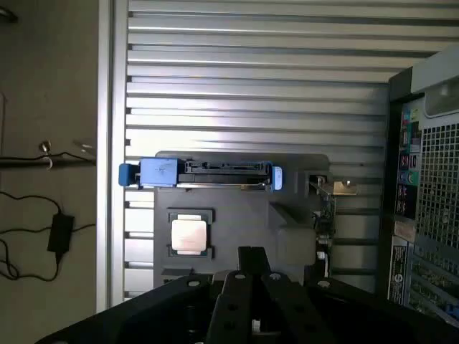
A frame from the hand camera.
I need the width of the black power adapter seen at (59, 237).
about 96 millimeters
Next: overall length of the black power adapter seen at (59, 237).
about 197 millimeters
